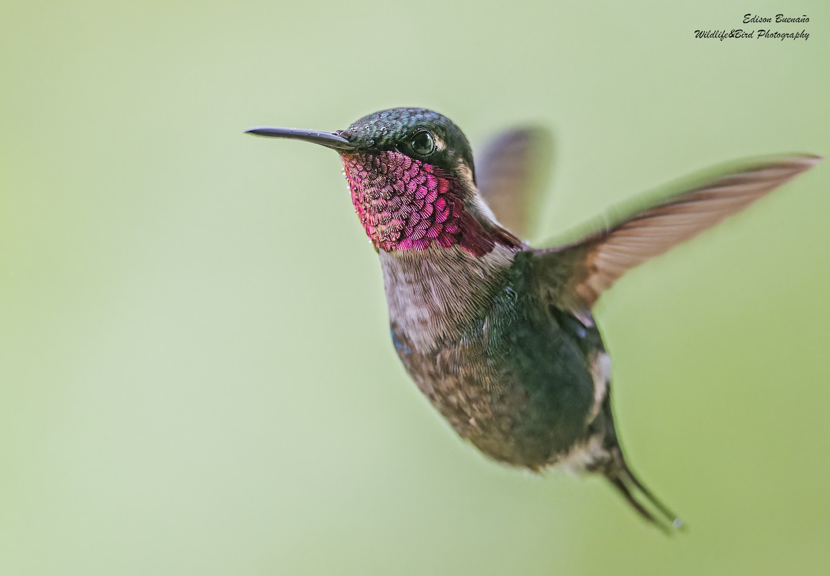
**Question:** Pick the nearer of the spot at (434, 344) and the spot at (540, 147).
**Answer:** spot at (434, 344)

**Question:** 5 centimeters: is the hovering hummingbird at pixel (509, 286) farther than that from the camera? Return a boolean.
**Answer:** true

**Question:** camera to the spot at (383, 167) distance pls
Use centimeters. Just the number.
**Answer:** 10.8

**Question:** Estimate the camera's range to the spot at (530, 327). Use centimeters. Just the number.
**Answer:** 12.3

